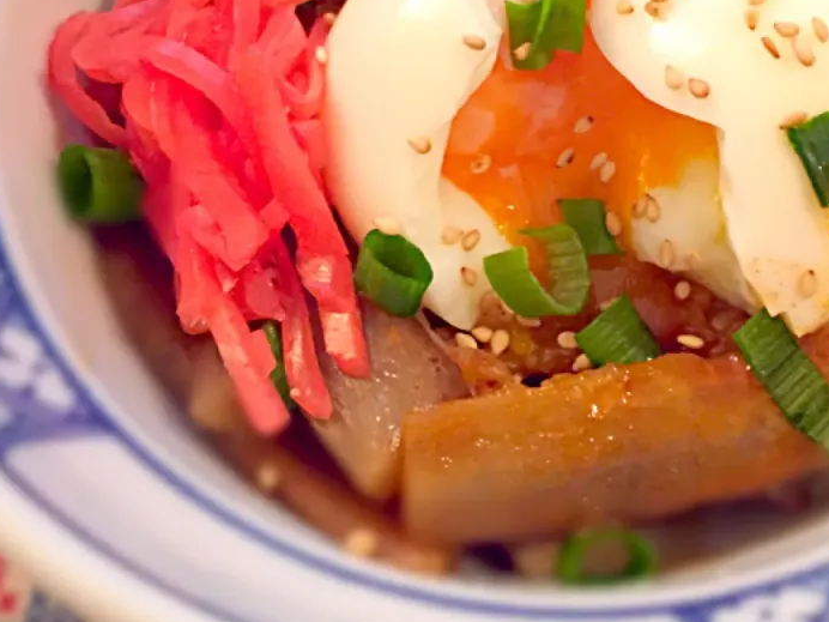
Q: What is the depth value of the soft poached egg at (633, 102)? Answer in a sentence.
A: The camera sees the soft poached egg at (633, 102) at a depth of 21.8 cm.
